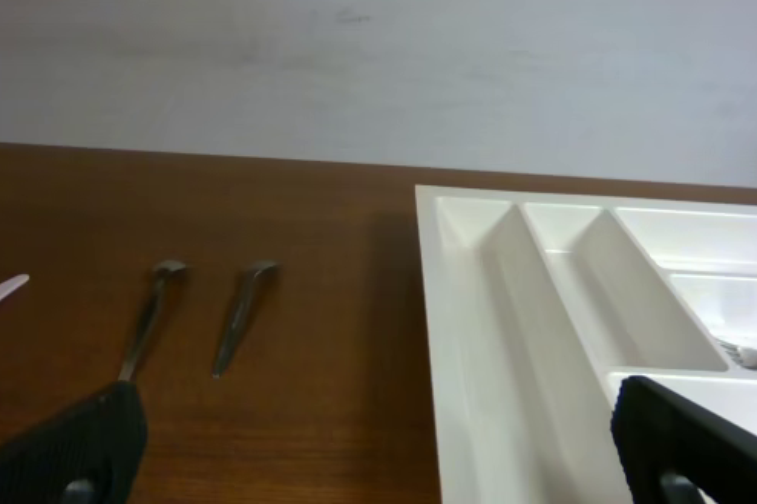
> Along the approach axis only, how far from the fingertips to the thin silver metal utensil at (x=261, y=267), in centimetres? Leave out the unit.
29.2
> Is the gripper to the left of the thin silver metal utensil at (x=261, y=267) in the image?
No.
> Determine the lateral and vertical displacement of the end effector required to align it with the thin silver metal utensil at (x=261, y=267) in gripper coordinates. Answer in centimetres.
left by 10.3; down by 14.1
